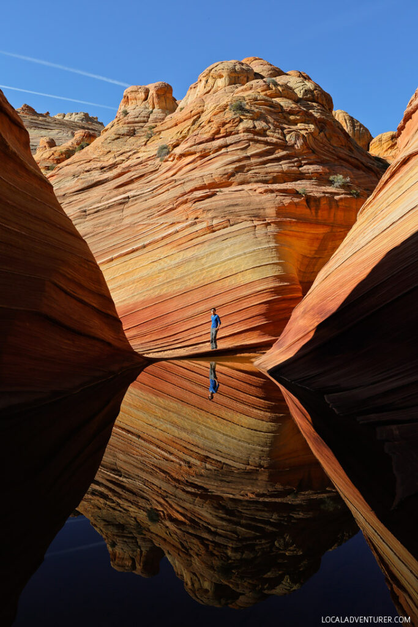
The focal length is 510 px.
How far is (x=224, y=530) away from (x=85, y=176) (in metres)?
20.4

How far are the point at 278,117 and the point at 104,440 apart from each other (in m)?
17.6

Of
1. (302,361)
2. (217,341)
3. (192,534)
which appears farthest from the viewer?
(217,341)

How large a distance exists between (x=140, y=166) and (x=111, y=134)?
4.22 m

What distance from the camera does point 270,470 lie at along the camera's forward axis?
3.63 meters

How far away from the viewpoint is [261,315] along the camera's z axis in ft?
48.6

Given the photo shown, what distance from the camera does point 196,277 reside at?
15531mm

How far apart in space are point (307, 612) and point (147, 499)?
133cm

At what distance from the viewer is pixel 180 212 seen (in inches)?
667

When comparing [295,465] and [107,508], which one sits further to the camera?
[295,465]

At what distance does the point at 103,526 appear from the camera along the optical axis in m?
2.61

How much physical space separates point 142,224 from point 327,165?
279 inches

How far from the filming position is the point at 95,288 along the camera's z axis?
10.3 meters

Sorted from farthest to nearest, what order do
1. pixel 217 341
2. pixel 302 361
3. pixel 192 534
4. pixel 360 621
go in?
pixel 217 341 > pixel 302 361 > pixel 192 534 > pixel 360 621

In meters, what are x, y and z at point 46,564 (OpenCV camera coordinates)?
(-0.69, 1.06, 2.18)

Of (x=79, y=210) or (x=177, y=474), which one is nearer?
(x=177, y=474)

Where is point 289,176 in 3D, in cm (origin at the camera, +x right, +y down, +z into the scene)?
(278, -473, 1772)

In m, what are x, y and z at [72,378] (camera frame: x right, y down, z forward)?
(-2.11, 1.00, 7.97)

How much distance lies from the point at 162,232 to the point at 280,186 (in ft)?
13.9

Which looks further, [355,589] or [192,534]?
[192,534]

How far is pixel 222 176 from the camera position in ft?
57.2

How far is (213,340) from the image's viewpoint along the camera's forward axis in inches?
547

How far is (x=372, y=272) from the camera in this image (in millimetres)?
8109
